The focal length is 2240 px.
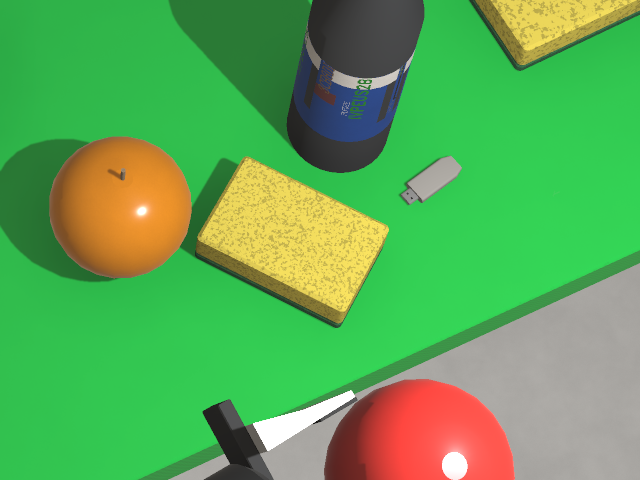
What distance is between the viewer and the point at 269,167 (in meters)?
1.27

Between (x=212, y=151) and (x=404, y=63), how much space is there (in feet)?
0.49

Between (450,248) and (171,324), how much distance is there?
6.62 inches

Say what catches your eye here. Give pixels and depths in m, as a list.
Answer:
- sponge (291, 241): 1.251 m

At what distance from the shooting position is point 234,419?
0.87 m

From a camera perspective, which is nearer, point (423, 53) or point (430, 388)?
point (430, 388)

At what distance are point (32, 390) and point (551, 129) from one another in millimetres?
346

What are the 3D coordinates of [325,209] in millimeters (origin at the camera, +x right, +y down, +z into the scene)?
(3, -17, 1261)

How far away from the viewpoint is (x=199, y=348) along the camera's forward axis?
124.7 cm

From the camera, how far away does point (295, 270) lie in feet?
4.08

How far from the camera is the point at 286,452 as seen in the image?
2.18 meters

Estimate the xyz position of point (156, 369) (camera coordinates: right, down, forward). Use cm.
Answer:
(-9.0, 7.2, 123.9)

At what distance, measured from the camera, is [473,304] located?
1277 mm

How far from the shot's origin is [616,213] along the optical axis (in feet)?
4.30

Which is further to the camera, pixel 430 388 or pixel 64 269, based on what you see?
pixel 64 269

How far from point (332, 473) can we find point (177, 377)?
36.3 cm

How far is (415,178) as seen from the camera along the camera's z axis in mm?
1300

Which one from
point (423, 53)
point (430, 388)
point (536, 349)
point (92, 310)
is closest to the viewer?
point (430, 388)
